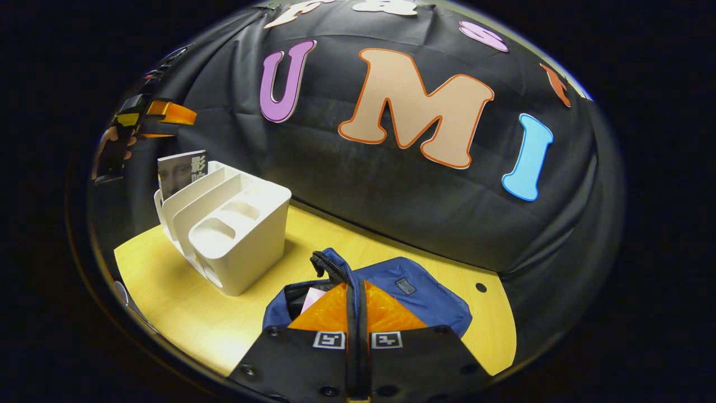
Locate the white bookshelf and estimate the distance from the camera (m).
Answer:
(235, 235), 0.240 m

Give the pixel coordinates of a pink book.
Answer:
[311, 298]

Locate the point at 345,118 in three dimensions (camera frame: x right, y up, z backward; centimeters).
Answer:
(-4.0, 26.8, -42.2)

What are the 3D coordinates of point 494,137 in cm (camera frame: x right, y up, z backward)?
(35.3, 20.9, -34.5)

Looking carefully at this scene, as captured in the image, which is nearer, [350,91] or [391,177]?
[350,91]

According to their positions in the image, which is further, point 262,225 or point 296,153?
point 296,153

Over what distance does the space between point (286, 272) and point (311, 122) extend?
462 mm

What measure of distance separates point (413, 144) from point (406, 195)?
0.173 m

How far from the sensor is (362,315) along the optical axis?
8.9 cm

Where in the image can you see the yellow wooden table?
(179,296)

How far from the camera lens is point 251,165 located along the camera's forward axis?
0.558m

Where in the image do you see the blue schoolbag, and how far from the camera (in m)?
[417, 296], 0.346 m

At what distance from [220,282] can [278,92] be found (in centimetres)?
58.6

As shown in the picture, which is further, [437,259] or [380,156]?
[437,259]

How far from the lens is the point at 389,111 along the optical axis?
380mm

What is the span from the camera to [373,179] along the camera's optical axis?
516 millimetres

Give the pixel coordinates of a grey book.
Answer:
(180, 172)

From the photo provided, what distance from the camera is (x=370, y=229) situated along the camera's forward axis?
0.654m

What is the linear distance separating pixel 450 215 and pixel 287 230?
515 mm

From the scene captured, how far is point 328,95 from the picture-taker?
39.2 cm

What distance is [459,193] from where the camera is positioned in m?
0.466

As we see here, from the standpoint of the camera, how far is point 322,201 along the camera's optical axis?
61.4 centimetres
